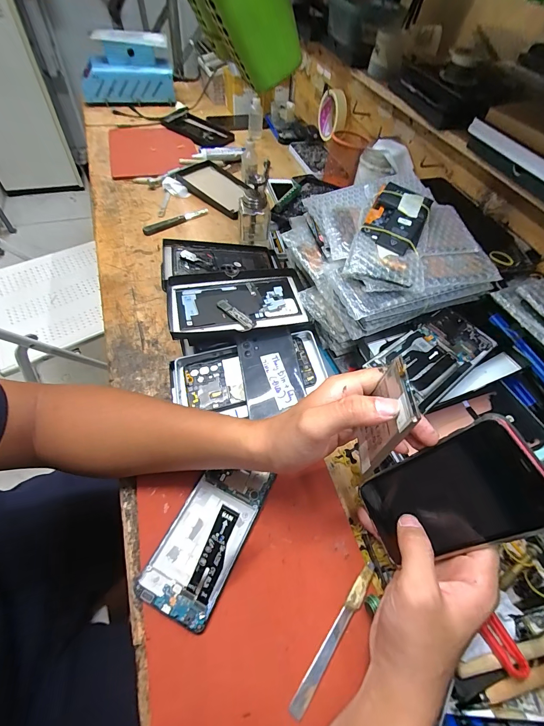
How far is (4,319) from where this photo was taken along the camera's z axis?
30.25 inches

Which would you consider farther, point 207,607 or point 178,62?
point 178,62

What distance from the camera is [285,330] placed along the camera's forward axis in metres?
0.411

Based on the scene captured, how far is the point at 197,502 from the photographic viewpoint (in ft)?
1.060

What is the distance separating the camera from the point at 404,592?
0.706ft

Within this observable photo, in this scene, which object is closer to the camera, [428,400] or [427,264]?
[428,400]

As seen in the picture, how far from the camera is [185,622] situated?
265 millimetres

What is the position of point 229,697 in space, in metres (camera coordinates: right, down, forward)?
(-0.033, 0.260, 0.247)

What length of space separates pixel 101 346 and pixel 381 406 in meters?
0.757

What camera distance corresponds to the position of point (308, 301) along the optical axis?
1.350 feet

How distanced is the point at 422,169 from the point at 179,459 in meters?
0.577

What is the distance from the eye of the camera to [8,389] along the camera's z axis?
0.964 feet

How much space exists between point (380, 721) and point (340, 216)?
0.447m

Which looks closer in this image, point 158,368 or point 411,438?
point 411,438

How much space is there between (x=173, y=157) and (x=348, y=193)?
20.93 inches

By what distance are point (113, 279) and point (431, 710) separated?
0.576 m

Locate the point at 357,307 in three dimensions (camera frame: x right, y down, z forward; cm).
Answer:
(9.1, -5.9, 33.7)

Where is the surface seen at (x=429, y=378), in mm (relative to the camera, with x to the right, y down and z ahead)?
(166, 16, 334)

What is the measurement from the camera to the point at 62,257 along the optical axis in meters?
0.901

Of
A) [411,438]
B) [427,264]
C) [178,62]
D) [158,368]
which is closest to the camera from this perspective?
[411,438]

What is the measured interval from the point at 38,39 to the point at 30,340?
1.711 meters

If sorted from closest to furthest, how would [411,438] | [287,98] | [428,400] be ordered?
[411,438]
[428,400]
[287,98]

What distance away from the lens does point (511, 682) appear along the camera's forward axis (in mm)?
262
